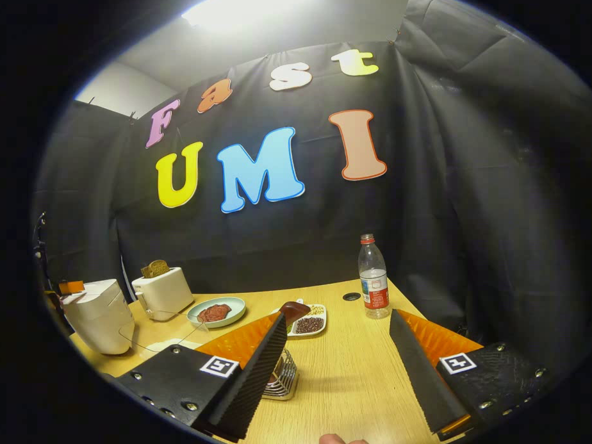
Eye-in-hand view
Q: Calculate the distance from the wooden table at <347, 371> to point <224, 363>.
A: 29.9 cm
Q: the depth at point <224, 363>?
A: 6.8 cm
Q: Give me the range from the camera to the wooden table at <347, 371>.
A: 24.9 cm
